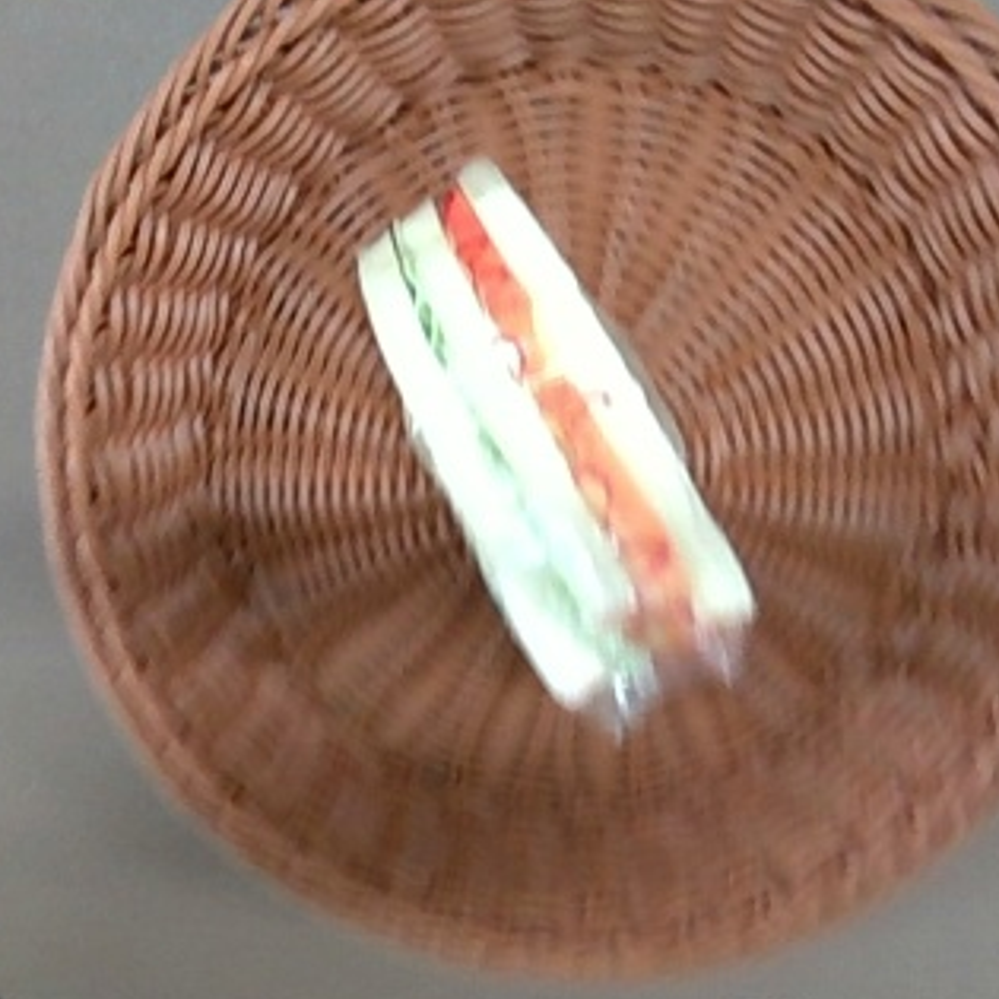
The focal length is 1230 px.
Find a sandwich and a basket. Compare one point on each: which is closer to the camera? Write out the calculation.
Sandwich: at (556, 432), depth: about 27.6 cm
Basket: at (239, 331), depth: about 35.7 cm
Depths: 27.6 < 35.7
Closer to the camera: sandwich
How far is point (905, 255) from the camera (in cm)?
34.6
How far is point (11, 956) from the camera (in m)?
0.425
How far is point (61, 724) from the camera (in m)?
0.403
